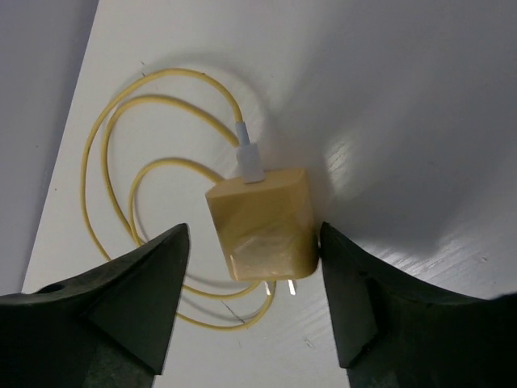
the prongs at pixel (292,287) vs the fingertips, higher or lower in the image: Lower.
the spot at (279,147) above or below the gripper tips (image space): Above.
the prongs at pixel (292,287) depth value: 17.1 centimeters.
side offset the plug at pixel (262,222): Right 0.5 centimeters.
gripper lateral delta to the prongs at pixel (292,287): Right 2.0 centimeters.
